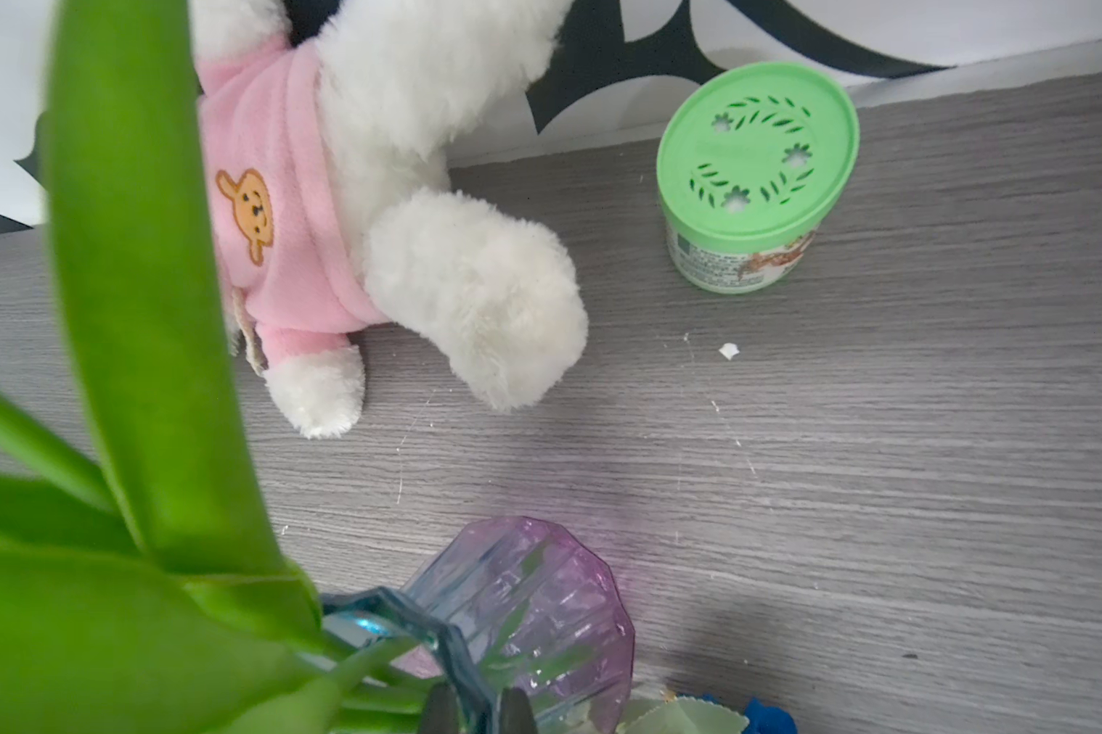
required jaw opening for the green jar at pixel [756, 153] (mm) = 67
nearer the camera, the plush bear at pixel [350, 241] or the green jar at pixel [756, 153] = green jar
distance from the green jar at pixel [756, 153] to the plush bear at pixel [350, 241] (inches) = 6.6
